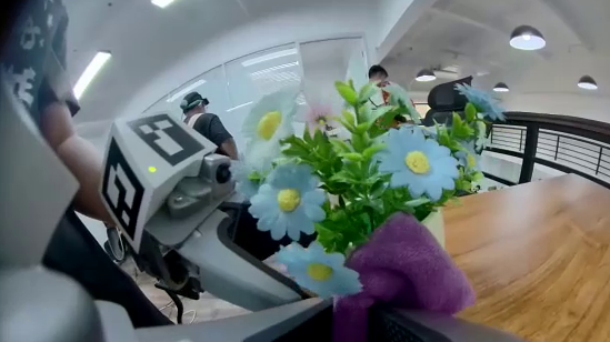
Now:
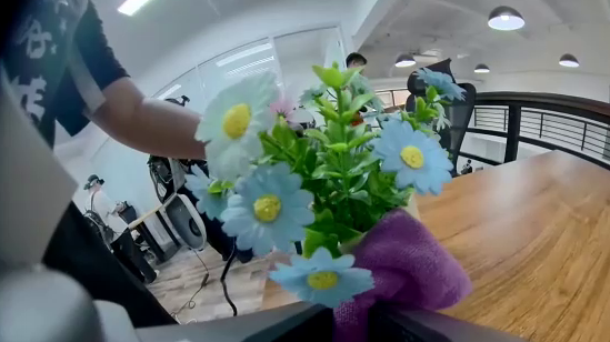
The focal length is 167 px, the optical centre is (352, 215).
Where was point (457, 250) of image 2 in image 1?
[471, 266]
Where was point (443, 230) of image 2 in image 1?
[459, 246]
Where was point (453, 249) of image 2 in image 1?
[468, 265]
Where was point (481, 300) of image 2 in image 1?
[493, 316]
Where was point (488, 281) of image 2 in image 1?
[500, 298]
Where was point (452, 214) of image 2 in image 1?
[467, 231]
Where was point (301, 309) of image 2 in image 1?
on the gripper
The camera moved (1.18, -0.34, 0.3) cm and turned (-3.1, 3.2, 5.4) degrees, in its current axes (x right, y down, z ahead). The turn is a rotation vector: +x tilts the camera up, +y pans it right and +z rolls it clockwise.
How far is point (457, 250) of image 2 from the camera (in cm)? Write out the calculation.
Same point in image 1: (471, 266)
Lens distortion: too large to triangulate
Estimated depth ≈ 17.7 cm
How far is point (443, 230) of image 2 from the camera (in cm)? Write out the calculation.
Same point in image 1: (459, 246)
Lens distortion: too large to triangulate
Estimated depth ≈ 21.1 cm
